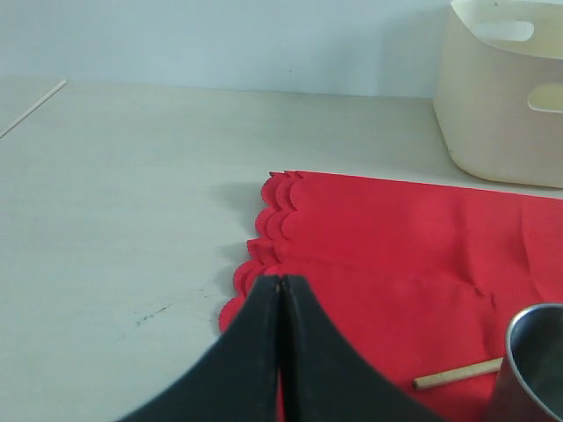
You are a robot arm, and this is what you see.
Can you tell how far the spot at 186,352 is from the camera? 13.2 inches
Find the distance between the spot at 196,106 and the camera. 27.4 inches
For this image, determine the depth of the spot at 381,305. 14.3 inches
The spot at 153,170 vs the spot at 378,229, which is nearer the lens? the spot at 378,229
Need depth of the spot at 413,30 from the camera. 25.7 inches
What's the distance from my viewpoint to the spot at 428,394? 11.9 inches
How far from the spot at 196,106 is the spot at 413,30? 13.9 inches
